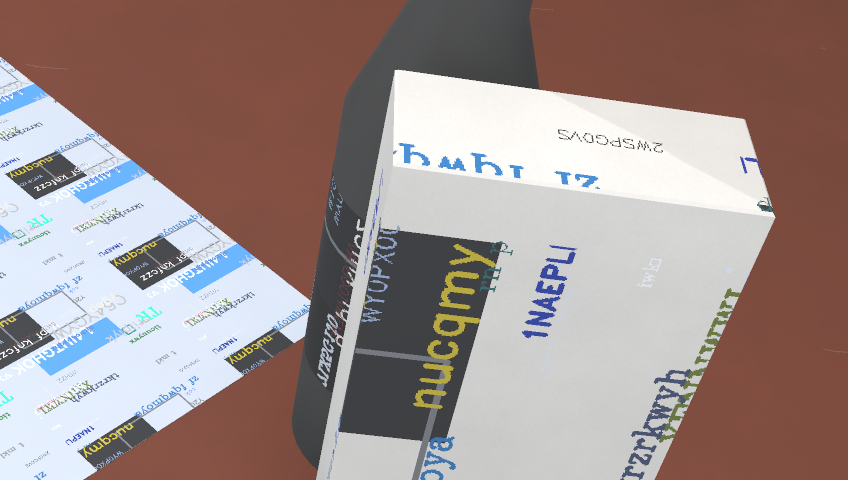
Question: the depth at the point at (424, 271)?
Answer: It's about 33.1 cm away.

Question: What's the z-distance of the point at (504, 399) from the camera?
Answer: Roughly 36.3 cm.

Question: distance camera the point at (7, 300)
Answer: 49.1 cm from the camera.

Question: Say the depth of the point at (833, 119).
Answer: The depth is 68.2 cm.

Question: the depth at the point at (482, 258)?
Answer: Maybe 32.8 cm.

